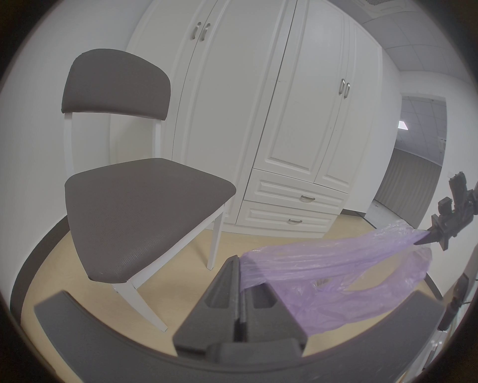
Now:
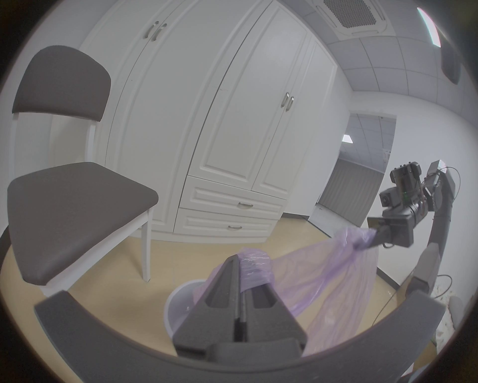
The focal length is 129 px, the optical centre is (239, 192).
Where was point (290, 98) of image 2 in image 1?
[346, 84]
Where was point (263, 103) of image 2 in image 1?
[321, 92]
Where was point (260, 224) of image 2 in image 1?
[320, 218]
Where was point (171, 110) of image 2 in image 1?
[234, 105]
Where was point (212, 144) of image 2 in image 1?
[276, 137]
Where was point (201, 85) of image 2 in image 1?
[259, 79]
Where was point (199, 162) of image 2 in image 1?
[264, 154]
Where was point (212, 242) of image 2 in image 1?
[272, 235]
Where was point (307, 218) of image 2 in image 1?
[363, 215]
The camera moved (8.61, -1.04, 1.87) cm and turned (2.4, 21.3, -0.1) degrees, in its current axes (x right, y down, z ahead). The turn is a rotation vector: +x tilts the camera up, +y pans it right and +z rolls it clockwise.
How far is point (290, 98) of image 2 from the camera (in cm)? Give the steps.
Same point in image 1: (346, 84)
Lens distortion: too large to triangulate
Depth by eye ~ 65.9 cm
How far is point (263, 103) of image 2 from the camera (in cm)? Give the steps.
Same point in image 1: (321, 92)
Lens distortion: too large to triangulate
Depth by eye ~ 61.3 cm
